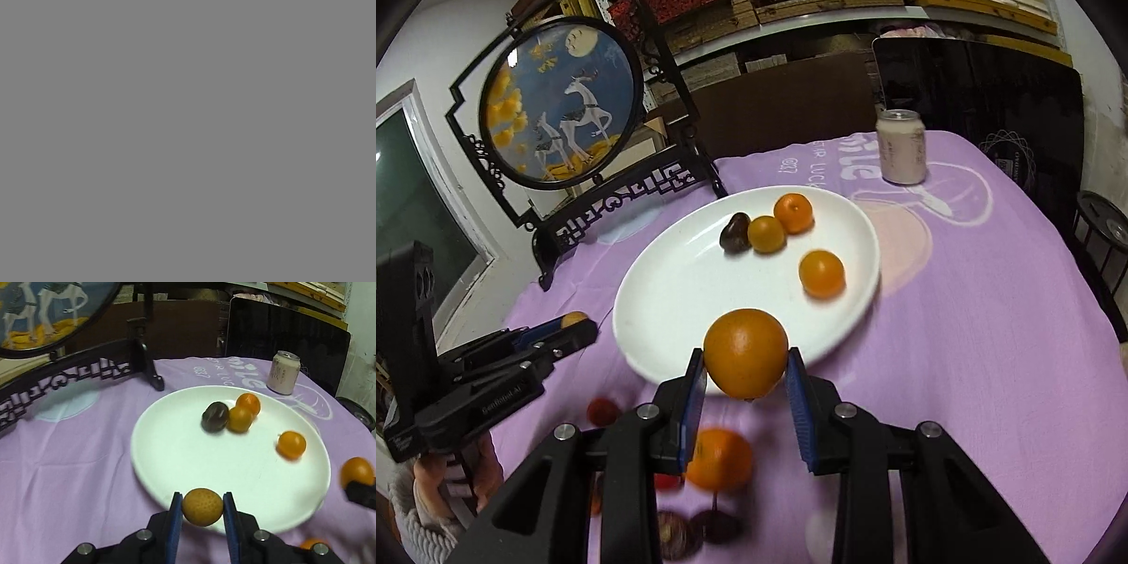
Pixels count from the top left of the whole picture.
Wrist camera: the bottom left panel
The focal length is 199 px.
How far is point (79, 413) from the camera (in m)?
0.309
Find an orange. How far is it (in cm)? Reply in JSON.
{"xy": [357, 471], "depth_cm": 12.6}
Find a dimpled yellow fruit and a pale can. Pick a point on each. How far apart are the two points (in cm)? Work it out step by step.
Dimpled yellow fruit: pixel (202, 507), depth ≈ 11.0 cm
Pale can: pixel (283, 372), depth ≈ 38.1 cm
Offset across the image ≈ 26.1 cm
Depth offset = 38.1 - 11.0 = 27.1 cm
Distance = √(offset across the image² + depth offset²) = √(26.1² + 27.1²) = 37.6 cm
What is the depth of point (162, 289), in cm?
80.5
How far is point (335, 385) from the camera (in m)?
1.225
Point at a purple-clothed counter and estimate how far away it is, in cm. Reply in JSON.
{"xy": [56, 468], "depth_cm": 21.7}
